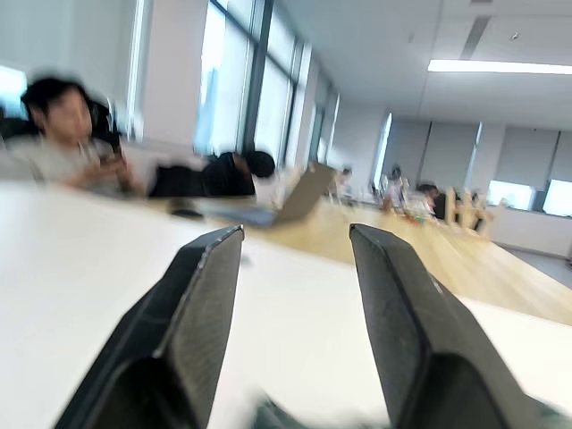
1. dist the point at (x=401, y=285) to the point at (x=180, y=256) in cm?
5.4 cm
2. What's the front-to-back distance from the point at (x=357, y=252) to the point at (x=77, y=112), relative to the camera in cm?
89.5 cm
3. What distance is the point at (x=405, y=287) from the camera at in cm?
6.1 cm
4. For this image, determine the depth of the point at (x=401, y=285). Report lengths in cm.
6.2 cm
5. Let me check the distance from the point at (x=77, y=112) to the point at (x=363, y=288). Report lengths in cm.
128.0 cm
